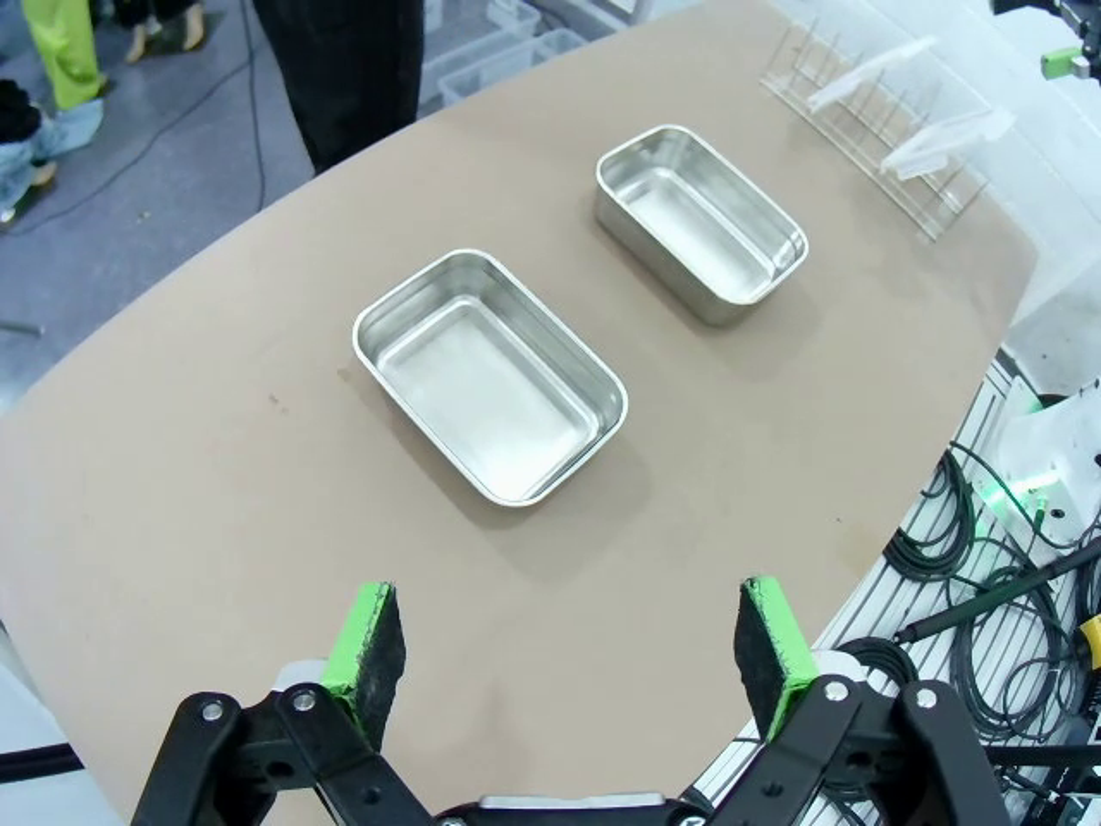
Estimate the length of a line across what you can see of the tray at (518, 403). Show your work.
Real span ≈ 18.9 cm
Edges: (400, 285), (580, 465)
Span in pixels = √((580 − 400)² + (465 − 285)²) = 255 px
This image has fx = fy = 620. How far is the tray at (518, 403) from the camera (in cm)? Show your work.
Depth = focal length × real span ÷ span in pixels = 620 × 18.9 ÷ 255 = 46.0 cm
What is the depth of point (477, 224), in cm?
53.2
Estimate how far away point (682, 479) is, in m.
0.477
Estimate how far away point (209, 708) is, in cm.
8.5
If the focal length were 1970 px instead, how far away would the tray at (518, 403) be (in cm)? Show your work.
Depth = focal length × real span ÷ span in pixels = 1970 × 18.9 ÷ 255 = 146.0 cm
